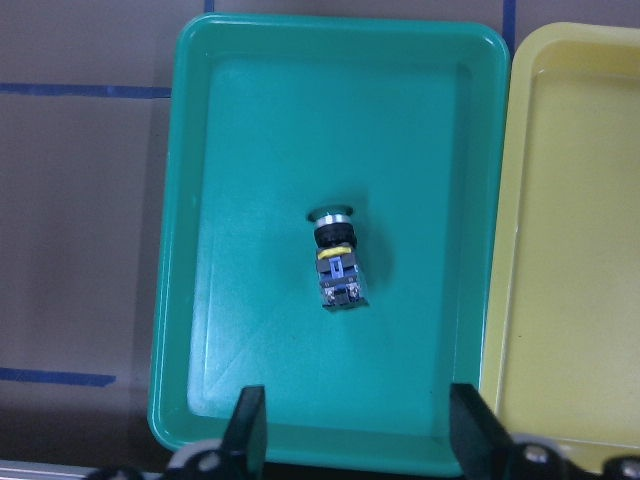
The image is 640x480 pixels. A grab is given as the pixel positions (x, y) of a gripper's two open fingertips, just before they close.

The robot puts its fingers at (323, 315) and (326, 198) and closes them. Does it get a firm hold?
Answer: Yes

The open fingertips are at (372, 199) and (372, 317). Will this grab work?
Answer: No

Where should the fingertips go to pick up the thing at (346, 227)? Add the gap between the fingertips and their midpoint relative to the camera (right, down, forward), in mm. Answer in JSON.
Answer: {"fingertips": [[303, 261], [371, 251]], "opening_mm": 53, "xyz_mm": [12, 13, 356]}

